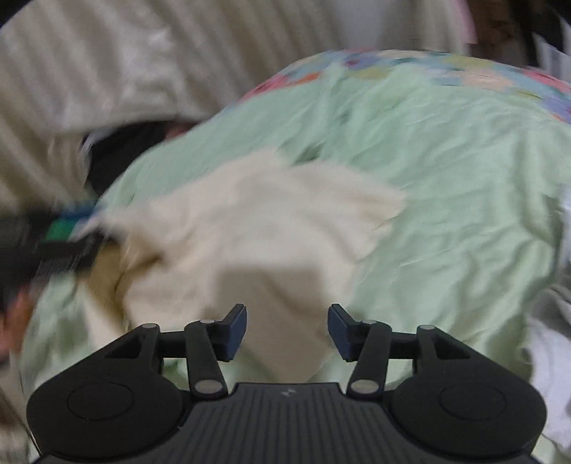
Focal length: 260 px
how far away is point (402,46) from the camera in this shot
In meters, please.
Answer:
around 0.998 m
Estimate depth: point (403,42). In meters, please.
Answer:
around 0.973 m
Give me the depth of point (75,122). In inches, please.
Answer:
around 22.3 in
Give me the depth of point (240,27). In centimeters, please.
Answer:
around 86.7 cm
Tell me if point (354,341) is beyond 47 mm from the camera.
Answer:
yes
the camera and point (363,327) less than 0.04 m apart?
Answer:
no
